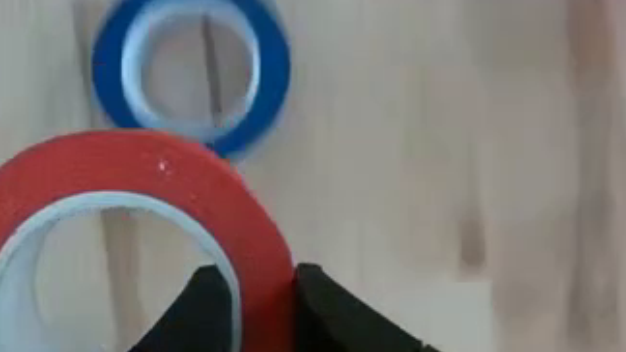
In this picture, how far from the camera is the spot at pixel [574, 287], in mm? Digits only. 233
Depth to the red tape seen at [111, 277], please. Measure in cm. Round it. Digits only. 22
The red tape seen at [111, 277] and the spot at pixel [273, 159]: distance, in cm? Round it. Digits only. 7
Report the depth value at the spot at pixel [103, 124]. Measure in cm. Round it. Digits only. 21
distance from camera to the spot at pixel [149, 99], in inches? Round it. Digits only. 8
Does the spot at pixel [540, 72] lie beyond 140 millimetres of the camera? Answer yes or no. yes
